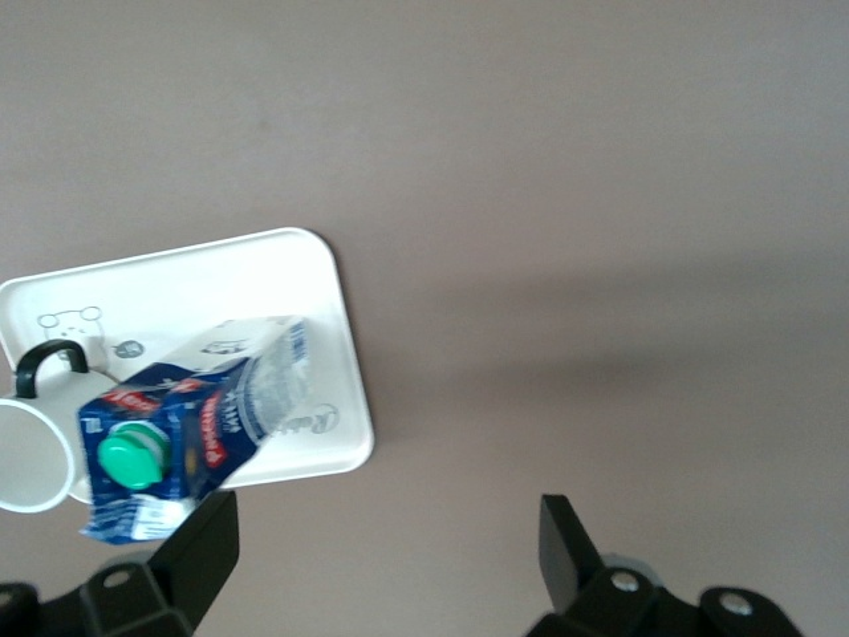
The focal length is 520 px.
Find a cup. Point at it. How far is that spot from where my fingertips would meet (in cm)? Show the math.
Where the fingertips would meet: at (394, 507), depth ≈ 16.4 cm
Cup: at (43, 458), depth ≈ 44.9 cm
Ahead = object depth - fingertip depth = 44.9 - 16.4 = 28.5 cm
Right of the fingertips ≈ -32.9 cm
Down from the fingertips ≈ 6.2 cm
Distance = √(ahead² + right² + down²) = √(28.5² + (-32.9)² + 6.2²) = 44.0 cm
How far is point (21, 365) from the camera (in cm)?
38.9
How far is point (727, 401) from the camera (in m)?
0.44
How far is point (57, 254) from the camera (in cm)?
43.9
